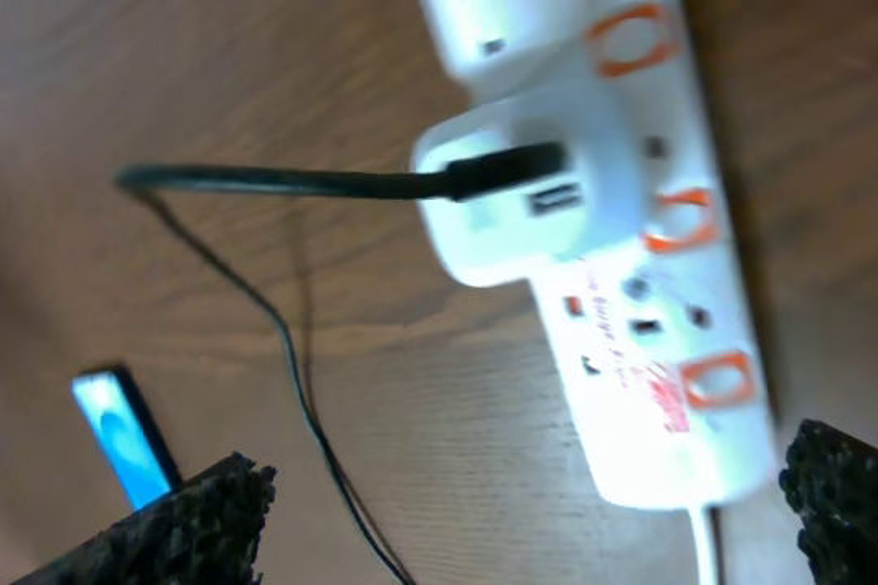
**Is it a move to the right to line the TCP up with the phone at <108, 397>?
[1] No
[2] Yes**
1

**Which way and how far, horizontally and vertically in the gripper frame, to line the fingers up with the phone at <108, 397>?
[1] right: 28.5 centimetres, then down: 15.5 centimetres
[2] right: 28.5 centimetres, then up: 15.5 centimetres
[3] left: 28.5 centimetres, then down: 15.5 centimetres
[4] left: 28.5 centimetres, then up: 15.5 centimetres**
3

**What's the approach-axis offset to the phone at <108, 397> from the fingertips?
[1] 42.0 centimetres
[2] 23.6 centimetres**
2

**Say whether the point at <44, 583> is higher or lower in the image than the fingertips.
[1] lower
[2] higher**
1

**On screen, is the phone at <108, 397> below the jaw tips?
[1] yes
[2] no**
2

